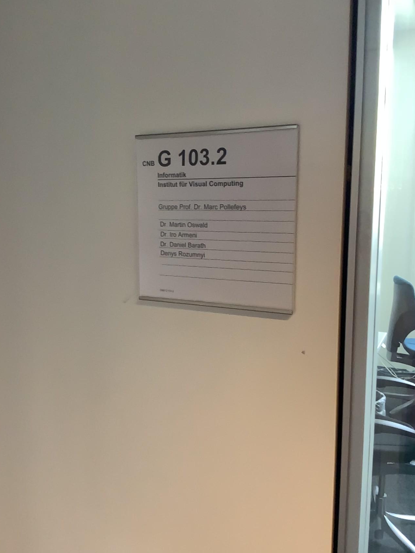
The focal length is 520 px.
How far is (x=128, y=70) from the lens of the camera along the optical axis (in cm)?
66

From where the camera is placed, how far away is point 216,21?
0.60 m

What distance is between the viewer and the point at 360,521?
633mm

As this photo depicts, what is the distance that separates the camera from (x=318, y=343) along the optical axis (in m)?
0.61

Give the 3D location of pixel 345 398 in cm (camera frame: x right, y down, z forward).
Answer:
(16, 14, 61)

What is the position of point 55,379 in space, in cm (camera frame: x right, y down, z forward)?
(-23, 16, 79)

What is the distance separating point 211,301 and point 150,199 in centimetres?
15

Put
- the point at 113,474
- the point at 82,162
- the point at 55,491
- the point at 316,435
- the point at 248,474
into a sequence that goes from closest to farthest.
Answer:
the point at 316,435
the point at 248,474
the point at 82,162
the point at 113,474
the point at 55,491

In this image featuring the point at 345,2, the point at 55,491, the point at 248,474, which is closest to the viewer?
the point at 345,2

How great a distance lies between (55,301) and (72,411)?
167 millimetres

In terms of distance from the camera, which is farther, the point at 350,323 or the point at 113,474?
the point at 113,474

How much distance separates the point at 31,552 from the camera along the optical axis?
2.84 feet

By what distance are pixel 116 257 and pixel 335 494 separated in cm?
41

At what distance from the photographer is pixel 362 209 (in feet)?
1.84

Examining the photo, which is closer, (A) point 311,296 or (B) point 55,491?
(A) point 311,296

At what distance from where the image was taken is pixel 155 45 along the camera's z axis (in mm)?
638

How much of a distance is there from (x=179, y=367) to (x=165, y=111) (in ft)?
1.08

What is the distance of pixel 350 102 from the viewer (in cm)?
56

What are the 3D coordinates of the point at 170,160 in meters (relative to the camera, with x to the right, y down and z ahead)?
(-0.05, -0.15, 0.65)

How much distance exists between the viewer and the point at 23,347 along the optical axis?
2.66ft

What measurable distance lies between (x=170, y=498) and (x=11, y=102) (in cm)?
61

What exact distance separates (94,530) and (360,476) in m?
0.42
